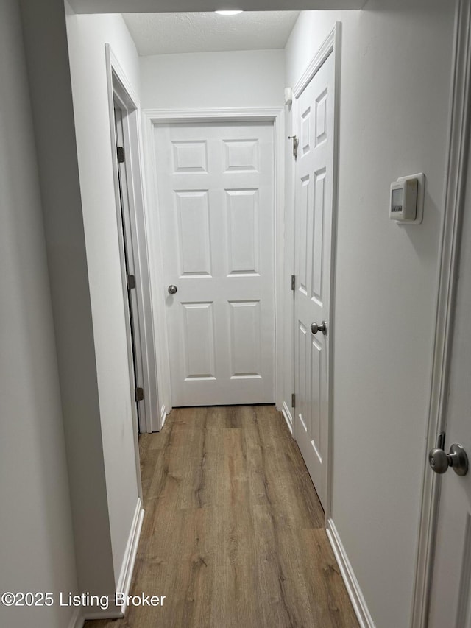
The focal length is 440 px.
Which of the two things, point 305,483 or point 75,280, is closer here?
point 75,280

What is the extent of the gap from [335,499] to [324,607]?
16.1 inches

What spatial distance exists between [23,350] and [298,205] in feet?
5.80

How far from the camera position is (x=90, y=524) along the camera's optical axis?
4.98 feet

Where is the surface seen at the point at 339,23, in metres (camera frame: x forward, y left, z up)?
(1.61, -0.38, 1.06)

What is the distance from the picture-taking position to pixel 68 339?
140 centimetres

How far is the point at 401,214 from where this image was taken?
109 cm

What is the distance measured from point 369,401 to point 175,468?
1.49m

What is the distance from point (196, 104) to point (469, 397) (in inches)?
103

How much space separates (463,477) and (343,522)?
40.4 inches

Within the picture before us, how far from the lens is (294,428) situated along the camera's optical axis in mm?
2787

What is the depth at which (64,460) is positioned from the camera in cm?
146

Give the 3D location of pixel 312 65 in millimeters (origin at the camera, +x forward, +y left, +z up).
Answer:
(1993, -350, 1127)

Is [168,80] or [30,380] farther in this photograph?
[168,80]

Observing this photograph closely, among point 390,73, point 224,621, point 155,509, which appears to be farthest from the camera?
point 155,509

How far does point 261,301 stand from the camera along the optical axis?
3.19 metres

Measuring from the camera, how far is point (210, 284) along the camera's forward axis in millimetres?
3146

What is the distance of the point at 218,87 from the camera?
9.29 feet

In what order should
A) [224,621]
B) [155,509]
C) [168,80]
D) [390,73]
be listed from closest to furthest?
[390,73] → [224,621] → [155,509] → [168,80]

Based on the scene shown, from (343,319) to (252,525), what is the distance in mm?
1070

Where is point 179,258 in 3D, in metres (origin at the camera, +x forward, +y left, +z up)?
(3.11, 0.39, 0.39)

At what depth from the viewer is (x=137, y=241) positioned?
2725mm

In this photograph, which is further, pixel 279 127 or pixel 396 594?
pixel 279 127
